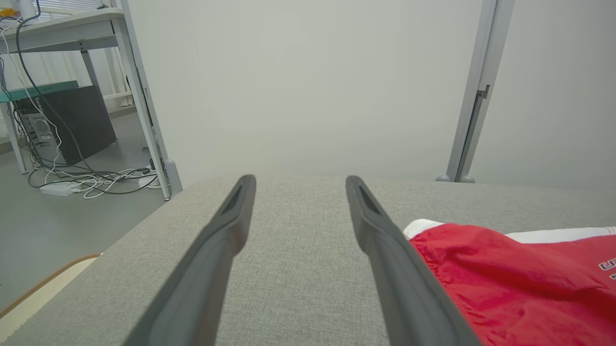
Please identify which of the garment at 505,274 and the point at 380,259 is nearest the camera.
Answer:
the point at 380,259
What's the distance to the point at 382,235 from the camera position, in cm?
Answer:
about 7.5 cm
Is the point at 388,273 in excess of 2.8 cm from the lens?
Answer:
yes
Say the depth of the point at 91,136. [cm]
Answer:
about 158.4 cm
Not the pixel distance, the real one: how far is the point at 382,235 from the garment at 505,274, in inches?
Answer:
about 8.8 in
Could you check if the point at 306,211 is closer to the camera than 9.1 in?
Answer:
no
